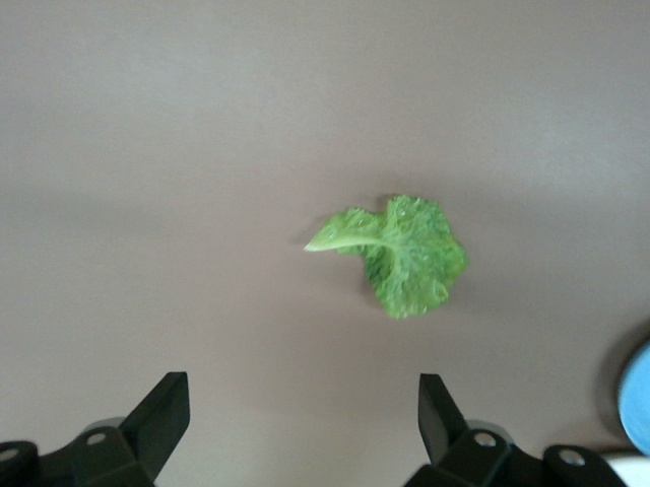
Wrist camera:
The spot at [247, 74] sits 38.8 centimetres from the camera.
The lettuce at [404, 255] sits 41.9 centimetres from the camera.
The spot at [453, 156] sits 40.8 centimetres from the camera.
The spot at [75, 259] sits 44.4 centimetres from the camera.
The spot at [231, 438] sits 50.9 centimetres from the camera.
